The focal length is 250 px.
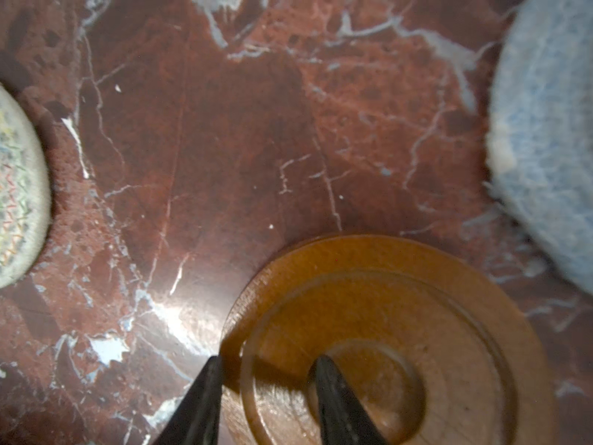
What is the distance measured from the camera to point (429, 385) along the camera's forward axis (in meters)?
0.088

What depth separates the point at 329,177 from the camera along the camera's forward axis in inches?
3.69

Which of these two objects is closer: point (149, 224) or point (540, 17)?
point (540, 17)

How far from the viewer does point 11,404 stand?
0.123 meters

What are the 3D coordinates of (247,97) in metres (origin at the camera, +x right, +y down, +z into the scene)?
(-0.019, -0.044, 0.093)

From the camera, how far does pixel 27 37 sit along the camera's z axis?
0.098 metres

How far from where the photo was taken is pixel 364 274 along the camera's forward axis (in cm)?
8.6

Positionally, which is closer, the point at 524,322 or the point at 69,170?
the point at 524,322

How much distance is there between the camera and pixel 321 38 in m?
0.089

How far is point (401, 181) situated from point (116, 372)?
150 mm

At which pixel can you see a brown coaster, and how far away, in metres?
[400, 327], 0.087 metres

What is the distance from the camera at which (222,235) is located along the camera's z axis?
100 mm

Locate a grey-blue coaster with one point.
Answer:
[570, 154]

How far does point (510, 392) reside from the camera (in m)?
0.085

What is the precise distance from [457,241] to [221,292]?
0.089 m

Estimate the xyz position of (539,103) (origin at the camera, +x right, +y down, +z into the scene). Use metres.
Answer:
(0.068, -0.032, 0.081)

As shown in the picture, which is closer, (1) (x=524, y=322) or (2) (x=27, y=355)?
(1) (x=524, y=322)

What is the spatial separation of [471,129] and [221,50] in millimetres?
90

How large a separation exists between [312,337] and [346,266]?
0.089 ft
